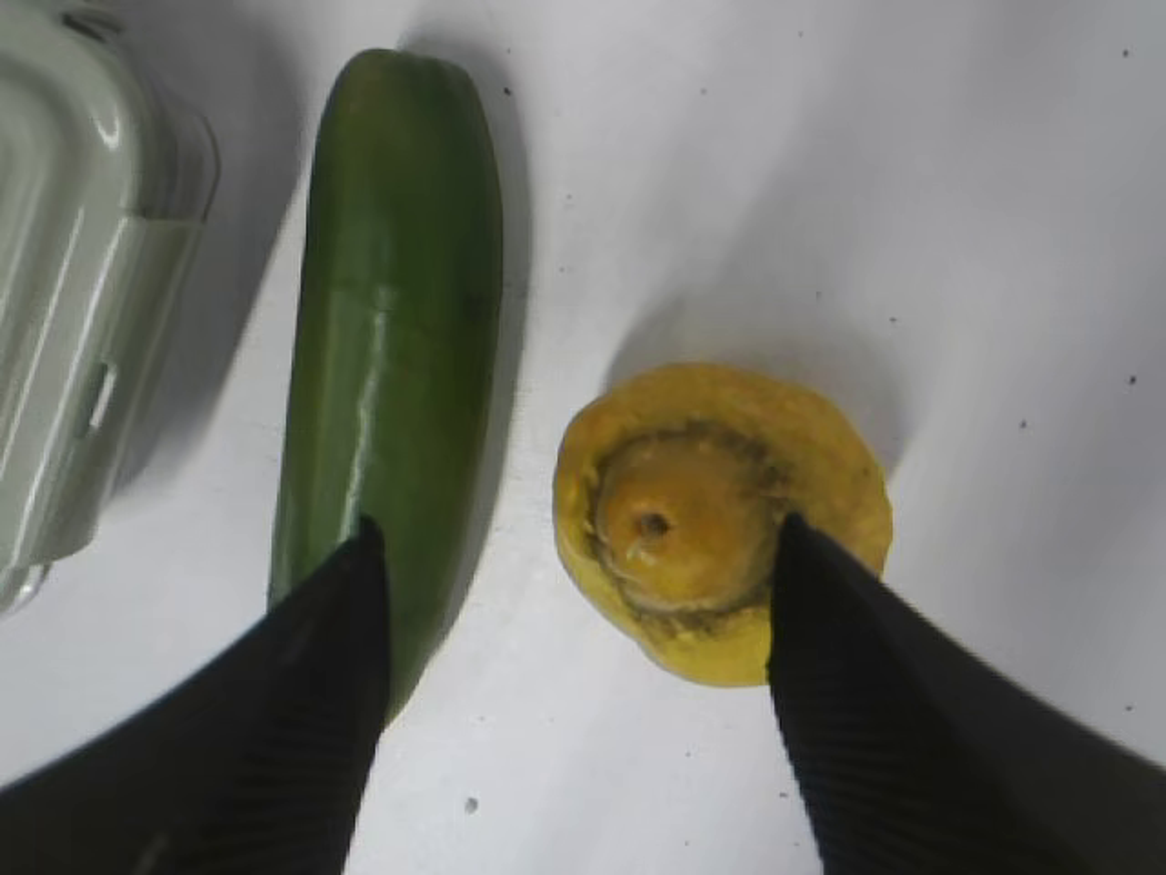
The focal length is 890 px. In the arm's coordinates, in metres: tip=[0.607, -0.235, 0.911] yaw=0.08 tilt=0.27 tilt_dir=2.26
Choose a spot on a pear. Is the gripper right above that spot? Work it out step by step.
Pear: pixel (720, 516)
Going straight down, the gripper lands at: (599, 530)
Gap right in the image: about 0.019 m
Gap up in the image: about 0.003 m
Image right, in the arm's axes = (cos(yaw), sin(yaw)) = (cos(0.08), sin(0.08)) = (0.997, 0.080)
Image up, in the arm's axes = (-sin(yaw), cos(yaw)) = (-0.080, 0.997)
Move = gap right * image right + gap up * image up = 0.019 * (0.997, 0.080) + 0.003 * (-0.080, 0.997) = (0.019, 0.005) m
New position = tip + move = (0.607, -0.235) + (0.019, 0.005) = (0.626, -0.230) m
Length of the move = sqrt(0.019^2 + 0.005^2) = 0.01965 m
Lined up (within 0.02 m)? 0.01965 < 0.02, so yes
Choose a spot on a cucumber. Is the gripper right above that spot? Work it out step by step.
Cucumber: pixel (392, 329)
Going straight down, the gripper lands at: (599, 530)
Gap right in the image: about -0.051 m
Gap up in the image: about 0.026 m
Image right, in the arm's axes = (cos(yaw), sin(yaw)) = (cos(0.08), sin(0.08)) = (0.997, 0.080)
Image up, in the arm's axes = (-sin(yaw), cos(yaw)) = (-0.080, 0.997)
Move = gap right * image right + gap up * image up = -0.051 * (0.997, 0.080) + 0.026 * (-0.080, 0.997) = (-0.053, 0.022) m
New position = tip + move = (0.607, -0.235) + (-0.053, 0.022) = (0.554, -0.213) m
Length of the move = sqrt((-0.053)^2 + 0.022^2) = 0.057 m
Lined up (within 0.02 m)? 0.057 >= 0.02, so no
